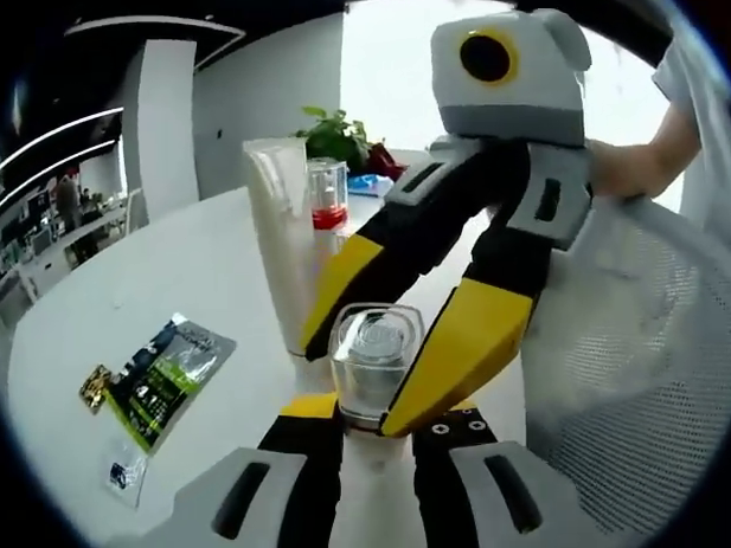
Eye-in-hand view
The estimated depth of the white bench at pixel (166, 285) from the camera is 331 mm.
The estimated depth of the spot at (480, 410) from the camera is 167 mm.
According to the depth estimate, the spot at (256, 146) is 108 mm from the camera.
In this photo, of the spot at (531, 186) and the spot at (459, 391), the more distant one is the spot at (531, 186).
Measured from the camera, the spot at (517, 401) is 167 mm away.
